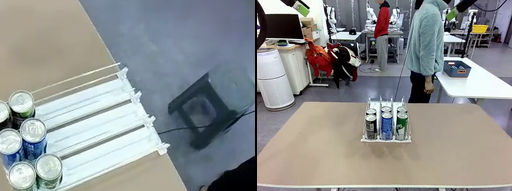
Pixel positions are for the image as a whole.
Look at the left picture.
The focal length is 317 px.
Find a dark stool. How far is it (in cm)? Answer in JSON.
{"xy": [215, 100], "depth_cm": 152.1}
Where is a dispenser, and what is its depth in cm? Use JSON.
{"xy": [96, 122], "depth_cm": 77.9}
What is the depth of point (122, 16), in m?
2.09
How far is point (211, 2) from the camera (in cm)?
234.1
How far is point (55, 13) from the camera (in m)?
0.90
